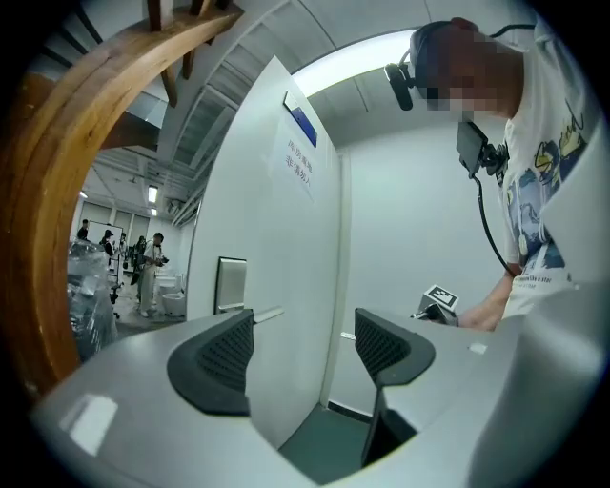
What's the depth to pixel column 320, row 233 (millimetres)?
678 millimetres
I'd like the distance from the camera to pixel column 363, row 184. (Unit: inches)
36.6 inches
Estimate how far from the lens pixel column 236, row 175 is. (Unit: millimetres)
286 millimetres
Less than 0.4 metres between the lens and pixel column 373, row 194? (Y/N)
N
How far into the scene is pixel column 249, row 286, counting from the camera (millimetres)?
321 millimetres
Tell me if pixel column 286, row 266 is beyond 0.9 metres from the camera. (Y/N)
N
